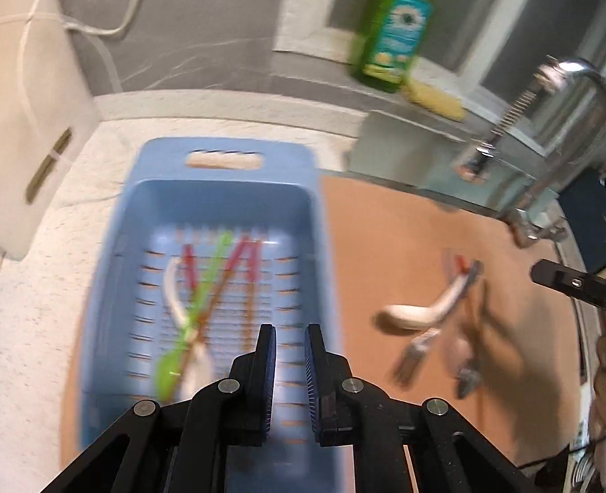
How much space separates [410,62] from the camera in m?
0.345

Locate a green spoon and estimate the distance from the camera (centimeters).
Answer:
[174, 363], 19.1 centimeters

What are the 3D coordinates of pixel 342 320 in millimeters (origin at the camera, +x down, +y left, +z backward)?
(68, -37, -247)

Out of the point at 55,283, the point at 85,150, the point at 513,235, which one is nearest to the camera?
the point at 55,283

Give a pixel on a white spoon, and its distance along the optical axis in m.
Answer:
[179, 313], 0.221 m

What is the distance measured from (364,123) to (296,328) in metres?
0.263

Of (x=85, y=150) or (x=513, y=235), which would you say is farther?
(x=513, y=235)

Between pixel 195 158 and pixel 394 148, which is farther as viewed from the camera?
pixel 394 148

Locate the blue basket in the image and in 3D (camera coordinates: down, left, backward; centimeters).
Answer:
[152, 215], at (-3.3, 14.9, -24.4)

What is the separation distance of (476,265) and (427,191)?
0.173m

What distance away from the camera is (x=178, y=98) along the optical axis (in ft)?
1.164

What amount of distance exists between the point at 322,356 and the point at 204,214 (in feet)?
0.698

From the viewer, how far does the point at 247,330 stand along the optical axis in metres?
0.239

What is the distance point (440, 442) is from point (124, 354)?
0.230 metres

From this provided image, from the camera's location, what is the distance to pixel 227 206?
0.843 feet

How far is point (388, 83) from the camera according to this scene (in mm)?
378

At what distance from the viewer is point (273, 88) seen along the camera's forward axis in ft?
1.213

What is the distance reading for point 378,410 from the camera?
63 mm

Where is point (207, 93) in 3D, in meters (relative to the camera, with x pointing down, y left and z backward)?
(-0.237, 0.142, -0.358)

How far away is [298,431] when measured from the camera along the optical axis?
199 mm
